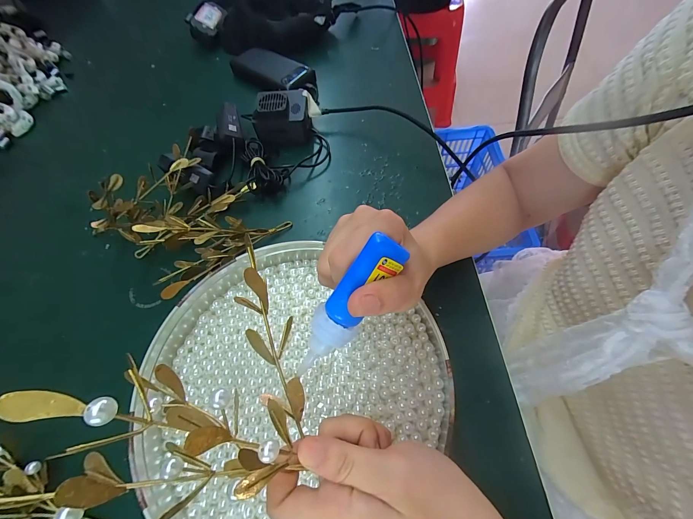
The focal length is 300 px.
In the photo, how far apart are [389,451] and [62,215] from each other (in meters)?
0.522

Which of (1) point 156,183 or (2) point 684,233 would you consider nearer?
(2) point 684,233

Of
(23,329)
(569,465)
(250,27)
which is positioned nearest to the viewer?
(569,465)

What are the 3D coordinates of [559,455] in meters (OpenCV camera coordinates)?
(0.218, 0.201, 0.304)

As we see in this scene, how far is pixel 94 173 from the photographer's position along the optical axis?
0.463 meters

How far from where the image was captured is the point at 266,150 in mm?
445

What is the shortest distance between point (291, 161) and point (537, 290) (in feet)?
1.235

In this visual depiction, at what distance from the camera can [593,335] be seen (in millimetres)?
241

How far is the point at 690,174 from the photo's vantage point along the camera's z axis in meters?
0.182

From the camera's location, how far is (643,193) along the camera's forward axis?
20.7 cm

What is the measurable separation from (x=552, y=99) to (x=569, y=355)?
100.8 cm

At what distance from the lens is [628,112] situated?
0.681 feet

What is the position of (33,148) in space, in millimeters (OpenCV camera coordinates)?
(-523, -186, 498)

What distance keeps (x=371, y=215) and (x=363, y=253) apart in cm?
4.0

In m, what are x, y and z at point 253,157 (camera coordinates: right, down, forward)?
(-0.132, -0.143, 0.419)

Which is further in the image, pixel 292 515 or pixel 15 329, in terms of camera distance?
pixel 15 329

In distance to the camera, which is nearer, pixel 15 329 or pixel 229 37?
pixel 15 329

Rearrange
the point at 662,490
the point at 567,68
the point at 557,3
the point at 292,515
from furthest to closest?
the point at 567,68 > the point at 557,3 > the point at 662,490 > the point at 292,515

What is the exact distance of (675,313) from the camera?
183mm

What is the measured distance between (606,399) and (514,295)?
15.6 centimetres

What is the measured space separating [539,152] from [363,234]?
24.3 cm

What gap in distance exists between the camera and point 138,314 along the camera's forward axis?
342 mm

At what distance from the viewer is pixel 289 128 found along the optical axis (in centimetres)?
44.6
